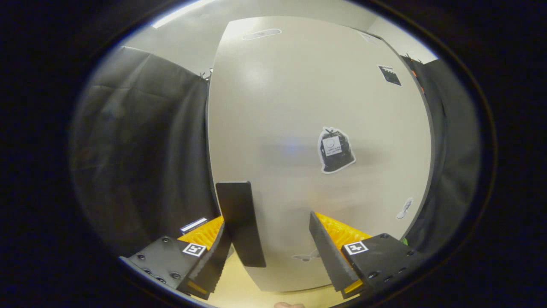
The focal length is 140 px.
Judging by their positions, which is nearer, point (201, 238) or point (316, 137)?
point (201, 238)

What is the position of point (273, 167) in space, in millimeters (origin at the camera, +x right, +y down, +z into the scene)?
(-4, 10, 149)

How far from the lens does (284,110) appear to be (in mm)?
146

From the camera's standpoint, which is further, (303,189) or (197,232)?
(303,189)

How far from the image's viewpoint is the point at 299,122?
0.482 ft

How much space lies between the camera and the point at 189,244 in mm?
71

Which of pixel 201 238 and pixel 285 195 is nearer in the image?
pixel 201 238

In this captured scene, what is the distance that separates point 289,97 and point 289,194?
0.12 meters

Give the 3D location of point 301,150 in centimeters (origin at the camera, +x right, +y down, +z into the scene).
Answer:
(2.6, -1.1, 14.8)

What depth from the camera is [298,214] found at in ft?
0.50

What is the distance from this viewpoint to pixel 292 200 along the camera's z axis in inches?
5.91

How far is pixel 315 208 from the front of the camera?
0.15m

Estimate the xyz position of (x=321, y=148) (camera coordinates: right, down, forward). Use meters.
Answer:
(0.048, -0.014, 0.148)

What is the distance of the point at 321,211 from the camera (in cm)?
15.0

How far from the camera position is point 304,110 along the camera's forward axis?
0.480 feet

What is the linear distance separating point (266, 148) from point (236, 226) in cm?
10.0

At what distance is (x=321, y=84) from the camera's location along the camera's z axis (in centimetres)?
14.5

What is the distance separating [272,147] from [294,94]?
0.08m

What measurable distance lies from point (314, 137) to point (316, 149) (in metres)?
0.01

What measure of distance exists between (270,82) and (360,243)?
0.662 ft
